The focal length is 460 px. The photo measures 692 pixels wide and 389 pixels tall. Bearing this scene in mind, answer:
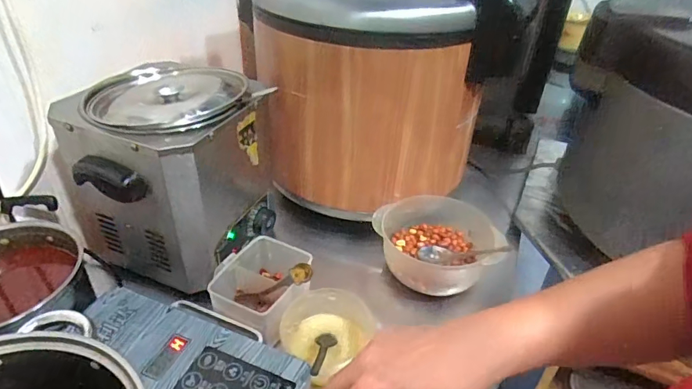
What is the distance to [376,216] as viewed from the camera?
692mm

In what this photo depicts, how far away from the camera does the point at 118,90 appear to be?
615 millimetres

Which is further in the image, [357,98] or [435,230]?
[435,230]

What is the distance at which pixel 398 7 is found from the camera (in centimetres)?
57.6

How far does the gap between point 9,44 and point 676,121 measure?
0.853 m

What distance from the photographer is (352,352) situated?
1.902 feet

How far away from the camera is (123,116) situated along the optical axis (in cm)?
57.3

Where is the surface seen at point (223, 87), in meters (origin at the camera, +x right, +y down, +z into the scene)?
(-0.168, -0.146, 0.628)

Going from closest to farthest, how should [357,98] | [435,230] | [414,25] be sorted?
[414,25] < [357,98] < [435,230]

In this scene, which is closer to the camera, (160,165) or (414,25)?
(160,165)

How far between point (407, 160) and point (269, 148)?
0.765ft

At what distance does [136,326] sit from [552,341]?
0.444 meters

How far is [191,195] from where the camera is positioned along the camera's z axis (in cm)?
55.7

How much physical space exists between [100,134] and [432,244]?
19.03 inches

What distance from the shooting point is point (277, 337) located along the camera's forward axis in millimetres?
563

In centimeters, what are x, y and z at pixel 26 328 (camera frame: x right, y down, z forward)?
(-26.8, 11.2, 38.4)

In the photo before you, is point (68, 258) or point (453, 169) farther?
point (453, 169)

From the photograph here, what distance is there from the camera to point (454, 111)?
68.4 centimetres

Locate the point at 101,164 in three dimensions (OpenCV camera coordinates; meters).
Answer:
(-0.288, -0.035, 0.540)

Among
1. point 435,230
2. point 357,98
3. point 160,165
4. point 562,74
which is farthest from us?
point 562,74

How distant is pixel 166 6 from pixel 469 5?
27.07 inches

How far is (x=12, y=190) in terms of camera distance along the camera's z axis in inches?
25.96
